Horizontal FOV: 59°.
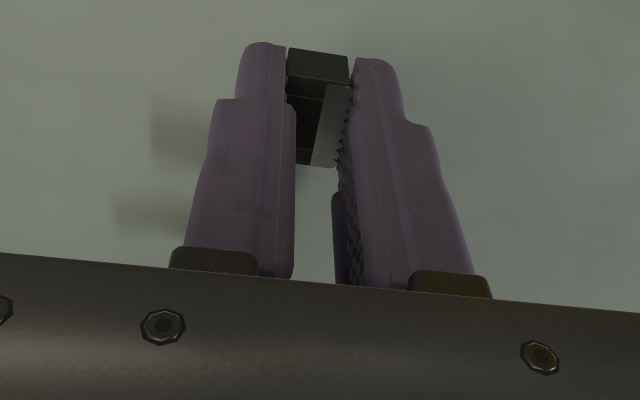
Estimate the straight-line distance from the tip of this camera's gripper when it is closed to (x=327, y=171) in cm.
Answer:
8.9

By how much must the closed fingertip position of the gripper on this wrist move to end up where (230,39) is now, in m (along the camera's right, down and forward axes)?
(-0.030, -0.030, 0.049)

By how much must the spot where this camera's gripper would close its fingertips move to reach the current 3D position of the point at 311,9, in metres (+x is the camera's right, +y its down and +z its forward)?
(-0.001, -0.038, 0.042)

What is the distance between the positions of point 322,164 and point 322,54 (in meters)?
0.028

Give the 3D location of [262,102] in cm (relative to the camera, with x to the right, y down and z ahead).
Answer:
(-1.2, -2.0, 11.7)

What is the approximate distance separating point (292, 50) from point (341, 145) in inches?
1.05

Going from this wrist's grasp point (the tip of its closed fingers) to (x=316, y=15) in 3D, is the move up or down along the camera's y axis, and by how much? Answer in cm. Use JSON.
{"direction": "up", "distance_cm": 3.6}

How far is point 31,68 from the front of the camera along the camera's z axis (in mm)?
206

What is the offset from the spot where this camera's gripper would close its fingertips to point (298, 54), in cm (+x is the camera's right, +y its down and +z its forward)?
(-0.3, -0.9, -1.0)

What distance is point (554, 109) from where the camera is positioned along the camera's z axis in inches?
8.72

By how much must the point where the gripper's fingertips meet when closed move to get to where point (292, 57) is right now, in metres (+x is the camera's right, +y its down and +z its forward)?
(-0.005, -0.008, -0.012)

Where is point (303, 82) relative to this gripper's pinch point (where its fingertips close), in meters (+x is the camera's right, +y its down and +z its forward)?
(-0.002, -0.001, -0.017)

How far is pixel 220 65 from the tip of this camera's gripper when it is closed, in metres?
0.069

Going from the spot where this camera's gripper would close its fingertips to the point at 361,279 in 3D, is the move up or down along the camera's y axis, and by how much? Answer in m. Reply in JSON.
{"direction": "down", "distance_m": 0.042}

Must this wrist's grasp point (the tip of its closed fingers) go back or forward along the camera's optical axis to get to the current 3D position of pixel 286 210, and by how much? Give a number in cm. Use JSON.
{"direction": "back", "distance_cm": 5.6}

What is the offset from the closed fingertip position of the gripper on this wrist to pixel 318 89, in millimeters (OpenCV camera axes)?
(2, 1, -16)

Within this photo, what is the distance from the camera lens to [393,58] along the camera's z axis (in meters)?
0.206

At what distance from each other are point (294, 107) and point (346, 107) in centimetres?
1.3

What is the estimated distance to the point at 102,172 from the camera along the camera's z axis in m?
0.237

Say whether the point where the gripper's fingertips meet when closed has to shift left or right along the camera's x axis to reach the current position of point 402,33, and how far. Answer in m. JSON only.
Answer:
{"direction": "right", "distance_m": 0.031}
